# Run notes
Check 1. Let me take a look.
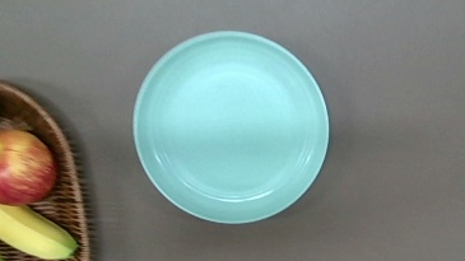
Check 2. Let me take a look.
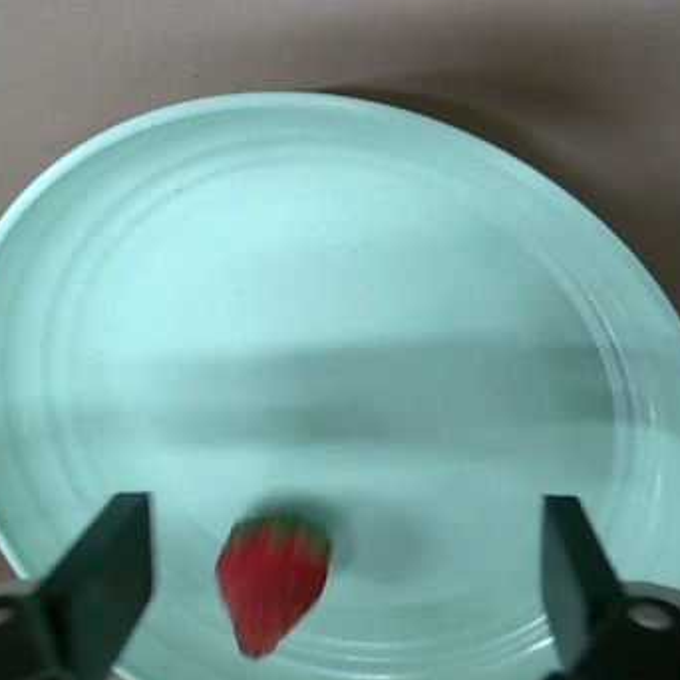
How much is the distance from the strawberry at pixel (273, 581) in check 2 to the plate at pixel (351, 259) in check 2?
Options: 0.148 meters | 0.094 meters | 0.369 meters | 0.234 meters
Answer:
0.094 meters
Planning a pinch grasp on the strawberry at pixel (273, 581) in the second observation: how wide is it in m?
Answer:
0.030 meters
